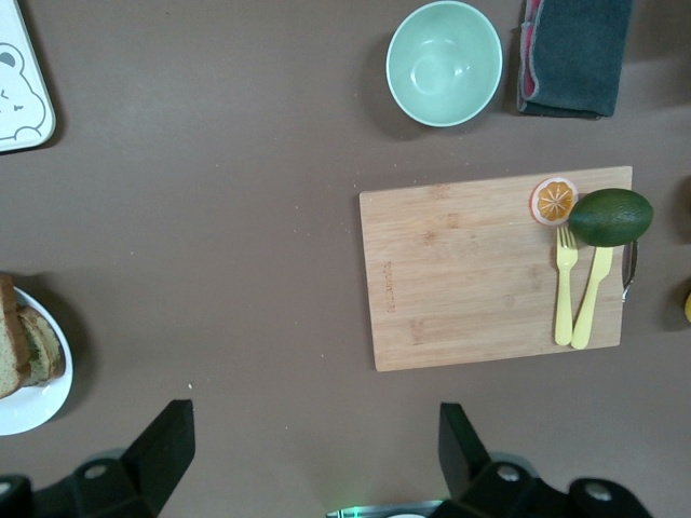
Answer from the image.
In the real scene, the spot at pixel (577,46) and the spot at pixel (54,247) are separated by 26 in, point to point.
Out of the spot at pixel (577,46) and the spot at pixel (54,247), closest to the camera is the spot at pixel (577,46).
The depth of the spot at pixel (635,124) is 19 in.
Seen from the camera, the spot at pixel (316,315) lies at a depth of 22 in.
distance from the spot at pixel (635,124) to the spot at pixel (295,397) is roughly 22 in
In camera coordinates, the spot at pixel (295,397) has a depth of 23 in.
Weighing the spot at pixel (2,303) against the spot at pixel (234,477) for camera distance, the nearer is the spot at pixel (2,303).
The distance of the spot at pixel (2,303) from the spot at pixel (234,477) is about 15 in.
